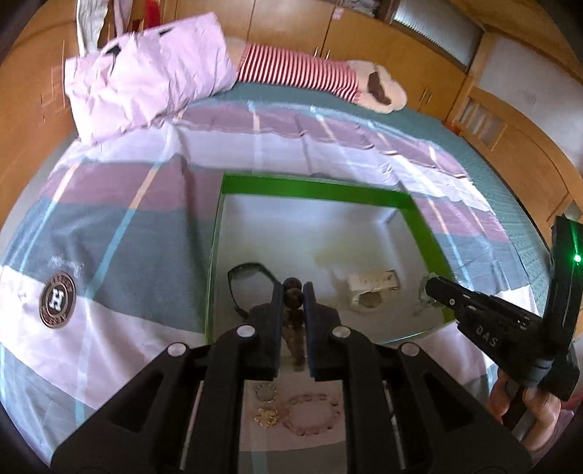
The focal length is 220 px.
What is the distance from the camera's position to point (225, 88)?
0.609 meters

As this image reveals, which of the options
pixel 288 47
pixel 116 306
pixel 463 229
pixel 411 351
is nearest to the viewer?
pixel 411 351

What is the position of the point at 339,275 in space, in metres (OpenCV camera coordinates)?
(0.062, 0.056, 0.283)

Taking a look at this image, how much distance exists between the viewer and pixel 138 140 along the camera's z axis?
15.17 inches

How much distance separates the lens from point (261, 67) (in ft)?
2.341

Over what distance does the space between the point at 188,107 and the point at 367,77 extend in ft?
2.501

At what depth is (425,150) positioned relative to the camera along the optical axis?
64.2 cm

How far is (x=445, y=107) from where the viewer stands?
3.756 ft

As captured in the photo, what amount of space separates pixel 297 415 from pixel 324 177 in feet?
1.238

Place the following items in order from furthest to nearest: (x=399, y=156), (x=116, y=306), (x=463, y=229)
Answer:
(x=399, y=156) > (x=463, y=229) > (x=116, y=306)

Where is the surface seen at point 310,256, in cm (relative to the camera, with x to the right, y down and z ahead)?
(2.5, 3.1, 29.2)

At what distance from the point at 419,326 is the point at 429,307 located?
0.029 meters

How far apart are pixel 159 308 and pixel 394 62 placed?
1476mm

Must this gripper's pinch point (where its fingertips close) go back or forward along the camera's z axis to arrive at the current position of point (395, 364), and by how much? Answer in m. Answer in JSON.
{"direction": "back", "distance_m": 0.068}

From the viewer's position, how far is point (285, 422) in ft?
0.527

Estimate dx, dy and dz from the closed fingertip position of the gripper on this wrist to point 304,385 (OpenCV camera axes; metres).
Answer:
(0.013, 0.122, 0.059)

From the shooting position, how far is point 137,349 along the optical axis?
0.554ft

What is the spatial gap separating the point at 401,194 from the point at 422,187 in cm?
23.7

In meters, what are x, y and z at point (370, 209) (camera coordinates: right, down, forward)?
(0.123, -0.035, 0.332)

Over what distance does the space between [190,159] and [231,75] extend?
433 millimetres

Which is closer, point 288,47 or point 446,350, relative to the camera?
point 446,350

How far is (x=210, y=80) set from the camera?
0.518 meters

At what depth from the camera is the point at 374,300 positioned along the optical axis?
25.1 cm

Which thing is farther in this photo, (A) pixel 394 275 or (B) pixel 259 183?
(B) pixel 259 183

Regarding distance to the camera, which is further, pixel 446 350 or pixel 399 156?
pixel 399 156

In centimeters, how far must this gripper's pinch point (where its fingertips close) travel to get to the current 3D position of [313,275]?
14.9

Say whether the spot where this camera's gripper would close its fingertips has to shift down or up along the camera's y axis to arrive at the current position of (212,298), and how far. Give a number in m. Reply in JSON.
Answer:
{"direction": "down", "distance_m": 0.022}
